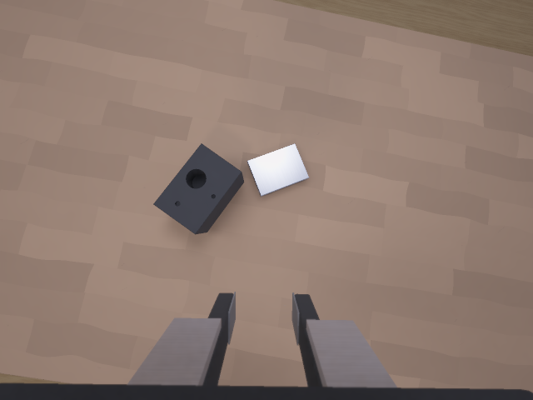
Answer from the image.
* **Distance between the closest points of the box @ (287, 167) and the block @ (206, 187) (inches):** 0.5
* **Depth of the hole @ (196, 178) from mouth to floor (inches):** 1.0
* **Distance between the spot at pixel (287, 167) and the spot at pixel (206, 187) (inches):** 4.4
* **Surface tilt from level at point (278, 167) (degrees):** 0
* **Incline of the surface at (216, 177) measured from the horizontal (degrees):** 0
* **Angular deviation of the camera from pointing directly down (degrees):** 7
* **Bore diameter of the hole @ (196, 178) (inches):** 0.9
